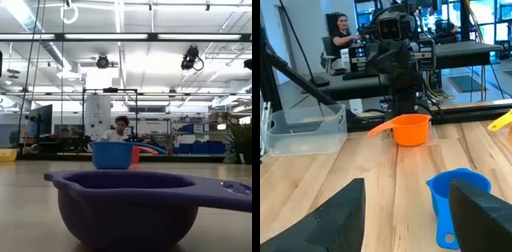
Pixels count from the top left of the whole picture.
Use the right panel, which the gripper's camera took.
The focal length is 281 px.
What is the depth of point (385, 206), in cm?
43.3
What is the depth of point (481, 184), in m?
0.385
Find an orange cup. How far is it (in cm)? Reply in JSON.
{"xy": [407, 127], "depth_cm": 61.0}
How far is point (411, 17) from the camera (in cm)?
57.9
